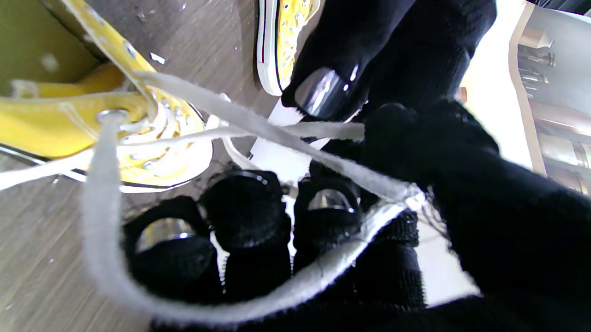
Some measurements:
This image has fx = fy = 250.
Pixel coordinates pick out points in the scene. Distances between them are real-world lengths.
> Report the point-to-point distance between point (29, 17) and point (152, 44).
8.6 centimeters.
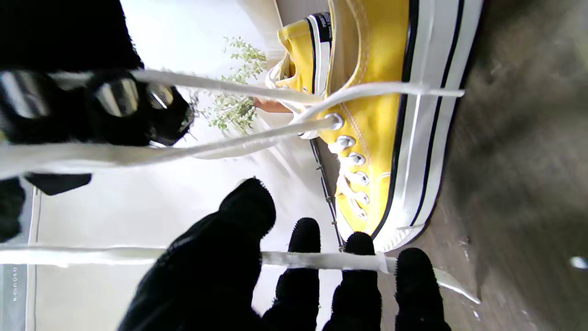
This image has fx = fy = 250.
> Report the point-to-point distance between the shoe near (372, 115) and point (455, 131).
5.0 centimeters.
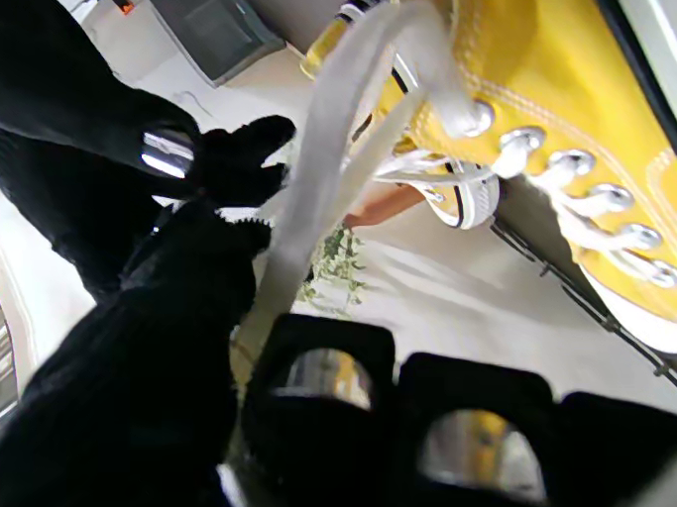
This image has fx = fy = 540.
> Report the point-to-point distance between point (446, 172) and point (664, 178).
23.7 centimeters.
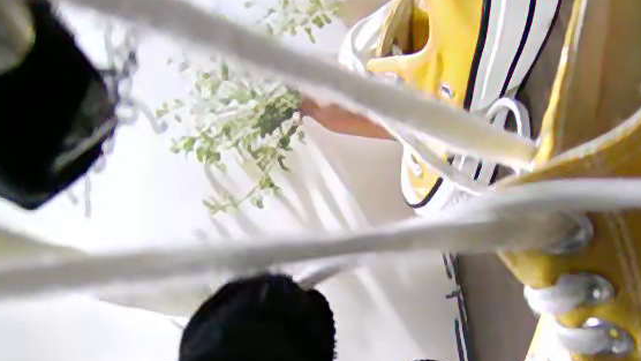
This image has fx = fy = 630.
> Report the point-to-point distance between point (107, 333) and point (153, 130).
15.9 centimeters.
